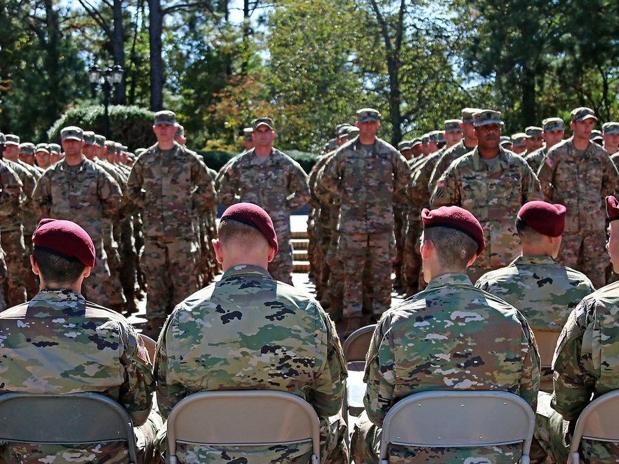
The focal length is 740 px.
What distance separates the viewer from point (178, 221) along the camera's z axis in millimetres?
7668

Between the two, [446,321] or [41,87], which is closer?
[446,321]

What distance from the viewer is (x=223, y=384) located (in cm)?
279

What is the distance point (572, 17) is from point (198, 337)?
2166 centimetres

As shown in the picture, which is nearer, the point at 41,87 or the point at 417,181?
the point at 417,181

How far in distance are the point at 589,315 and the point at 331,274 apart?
552cm

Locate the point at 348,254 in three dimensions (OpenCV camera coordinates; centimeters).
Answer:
(41, 24, 790)

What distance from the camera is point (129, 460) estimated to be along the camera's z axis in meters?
2.89

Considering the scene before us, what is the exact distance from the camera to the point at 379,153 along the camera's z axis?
779cm

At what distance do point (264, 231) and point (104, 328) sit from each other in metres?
0.74

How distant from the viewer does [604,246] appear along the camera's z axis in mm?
8242

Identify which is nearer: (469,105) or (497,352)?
(497,352)

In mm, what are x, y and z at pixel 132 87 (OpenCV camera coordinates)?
(-8668, -7098, 36370)

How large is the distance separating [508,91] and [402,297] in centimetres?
1623

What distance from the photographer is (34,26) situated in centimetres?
3208

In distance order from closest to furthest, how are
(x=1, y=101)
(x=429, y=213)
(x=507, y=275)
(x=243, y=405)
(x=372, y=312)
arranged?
1. (x=243, y=405)
2. (x=429, y=213)
3. (x=507, y=275)
4. (x=372, y=312)
5. (x=1, y=101)

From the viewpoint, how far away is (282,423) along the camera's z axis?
2632 mm

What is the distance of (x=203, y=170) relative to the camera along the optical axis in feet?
25.4

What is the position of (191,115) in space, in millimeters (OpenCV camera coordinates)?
(-5459, -5362, 34251)

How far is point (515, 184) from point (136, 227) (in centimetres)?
573

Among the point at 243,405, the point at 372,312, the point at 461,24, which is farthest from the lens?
the point at 461,24

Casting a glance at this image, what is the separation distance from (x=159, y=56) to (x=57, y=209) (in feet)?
71.9

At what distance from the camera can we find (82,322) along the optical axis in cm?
287
